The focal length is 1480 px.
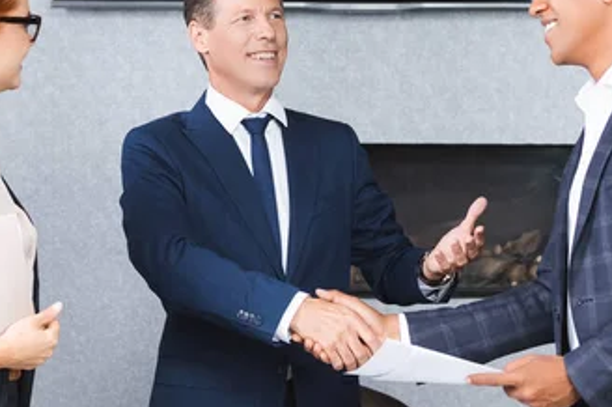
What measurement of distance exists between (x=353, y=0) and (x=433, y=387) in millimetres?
1126

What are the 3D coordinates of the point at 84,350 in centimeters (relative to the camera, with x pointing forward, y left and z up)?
(422, 63, -42)

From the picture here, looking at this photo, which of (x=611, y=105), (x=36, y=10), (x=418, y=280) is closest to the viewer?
(x=611, y=105)

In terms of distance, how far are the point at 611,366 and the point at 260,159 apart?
858mm

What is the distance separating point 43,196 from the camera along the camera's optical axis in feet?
13.8

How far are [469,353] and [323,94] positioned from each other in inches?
58.6

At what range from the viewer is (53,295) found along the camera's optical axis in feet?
13.8

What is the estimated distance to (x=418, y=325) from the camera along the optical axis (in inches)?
114

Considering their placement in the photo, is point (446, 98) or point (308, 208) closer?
point (308, 208)

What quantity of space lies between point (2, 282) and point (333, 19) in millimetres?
2004

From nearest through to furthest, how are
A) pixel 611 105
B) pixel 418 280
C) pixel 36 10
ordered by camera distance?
pixel 611 105 → pixel 418 280 → pixel 36 10

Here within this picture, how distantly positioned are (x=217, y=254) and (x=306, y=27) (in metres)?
1.60

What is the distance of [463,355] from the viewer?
2868 millimetres

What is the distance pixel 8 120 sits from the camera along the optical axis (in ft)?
13.7

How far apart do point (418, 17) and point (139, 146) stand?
155 centimetres

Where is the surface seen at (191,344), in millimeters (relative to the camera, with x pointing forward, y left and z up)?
(2821, 219, -269)

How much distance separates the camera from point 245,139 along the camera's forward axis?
9.59ft

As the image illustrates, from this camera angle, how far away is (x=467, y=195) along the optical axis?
431cm

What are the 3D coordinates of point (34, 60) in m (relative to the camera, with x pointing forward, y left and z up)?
(4.18, 0.77, 0.40)

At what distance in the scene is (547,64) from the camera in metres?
4.21

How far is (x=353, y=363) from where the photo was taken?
8.73 feet

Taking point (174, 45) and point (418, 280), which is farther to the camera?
point (174, 45)
